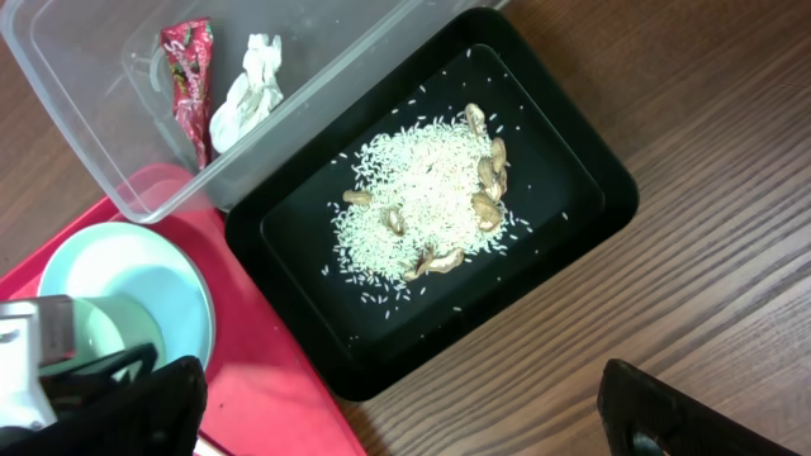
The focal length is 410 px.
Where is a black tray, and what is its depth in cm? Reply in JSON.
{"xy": [573, 188], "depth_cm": 31.4}
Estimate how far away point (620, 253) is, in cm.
31.4
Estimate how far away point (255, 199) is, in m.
0.334
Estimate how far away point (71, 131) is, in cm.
27.3
